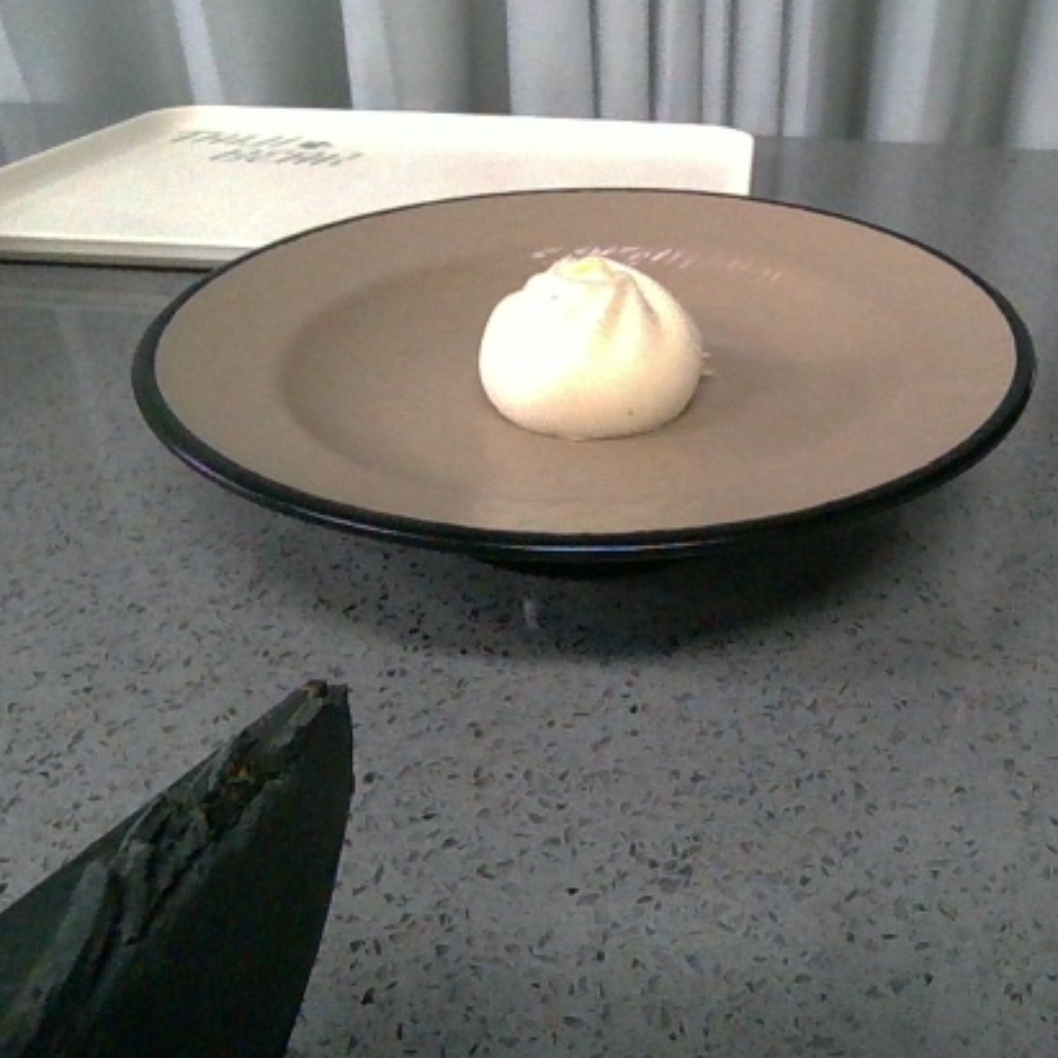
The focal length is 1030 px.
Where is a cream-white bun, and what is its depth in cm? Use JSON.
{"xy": [590, 353], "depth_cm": 24.7}
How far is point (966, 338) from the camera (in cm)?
26.4
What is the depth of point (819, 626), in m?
0.234
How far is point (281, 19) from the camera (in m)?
0.705
